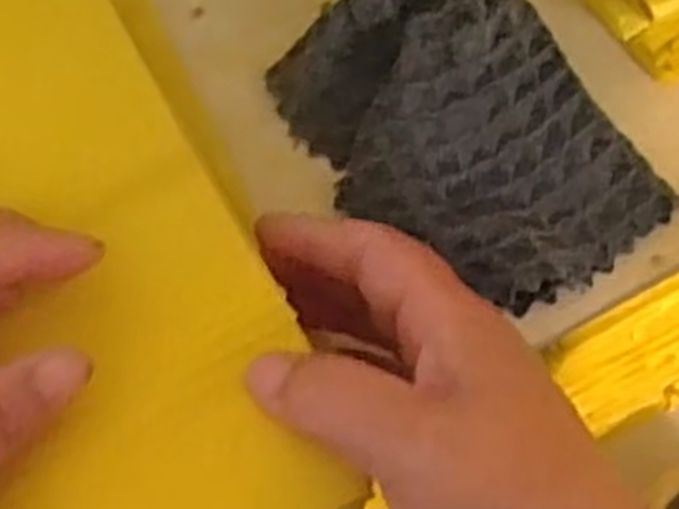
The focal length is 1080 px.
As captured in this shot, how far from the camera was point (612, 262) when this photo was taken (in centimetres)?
37.7

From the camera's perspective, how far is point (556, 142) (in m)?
0.393

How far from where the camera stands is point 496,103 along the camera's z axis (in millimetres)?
399

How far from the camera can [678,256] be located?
381 mm

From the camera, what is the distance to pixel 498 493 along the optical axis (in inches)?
9.86

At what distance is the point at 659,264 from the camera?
38.0cm

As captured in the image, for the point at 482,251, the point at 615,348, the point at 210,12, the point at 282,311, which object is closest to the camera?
the point at 282,311

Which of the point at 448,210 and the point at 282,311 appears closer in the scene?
the point at 282,311

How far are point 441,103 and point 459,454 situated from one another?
0.179 meters

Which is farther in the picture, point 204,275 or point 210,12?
point 210,12

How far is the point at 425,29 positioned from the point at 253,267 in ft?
0.478

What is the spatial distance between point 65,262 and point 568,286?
0.556 ft

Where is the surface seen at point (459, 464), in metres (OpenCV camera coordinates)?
(0.028, 0.049, 0.251)

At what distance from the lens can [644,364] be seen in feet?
2.233

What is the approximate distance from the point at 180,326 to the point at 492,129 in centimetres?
15.6

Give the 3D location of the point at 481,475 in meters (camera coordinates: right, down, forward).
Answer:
(0.033, 0.052, 0.251)

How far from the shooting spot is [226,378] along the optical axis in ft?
0.949

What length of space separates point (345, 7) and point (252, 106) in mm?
52

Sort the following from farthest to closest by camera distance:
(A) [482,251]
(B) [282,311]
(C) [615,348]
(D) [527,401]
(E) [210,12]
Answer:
(C) [615,348], (E) [210,12], (A) [482,251], (B) [282,311], (D) [527,401]

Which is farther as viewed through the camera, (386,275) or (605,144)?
(605,144)

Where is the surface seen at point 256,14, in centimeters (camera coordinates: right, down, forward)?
(-3.4, -9.9, 45.0)

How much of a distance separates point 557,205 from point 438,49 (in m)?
0.074

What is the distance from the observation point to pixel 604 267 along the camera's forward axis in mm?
376
